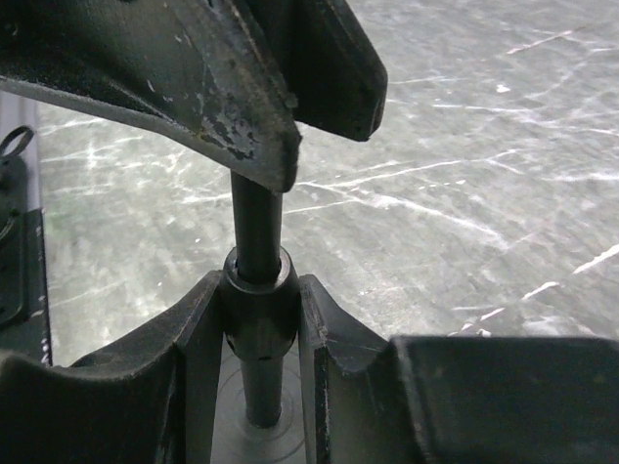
Operator: Of the point at (x=353, y=82) and the point at (x=231, y=221), which has the smaller depth?
Robot: The point at (x=353, y=82).
Operator: Camera distance of the point at (x=32, y=142)? Don't use digits.
Robot: Four hundred thirty millimetres.
Operator: quick q: the point at (x=544, y=105) farther from cam than the point at (x=296, y=442)?
Robot: Yes.
Operator: Report the depth value at the point at (x=467, y=189). Don't use digits.
Robot: Three hundred thirty-five millimetres.
Operator: How far is the point at (x=544, y=105) away from the point at (x=231, y=221)? Don't use digits.
Robot: Two hundred ninety-six millimetres.
Operator: distance from camera to the point at (x=73, y=91)? Don't use digits.
Robot: Eighty-three millimetres.
Operator: What's the as-the-crow-flies distance from the point at (x=32, y=142) to the point at (x=353, y=82)? Don't use digits.
Robot: Four hundred seventy-six millimetres.
Operator: Between the point at (x=296, y=442) and the point at (x=73, y=91), what's the distance? Don't use digits.
Robot: One hundred ninety-three millimetres.
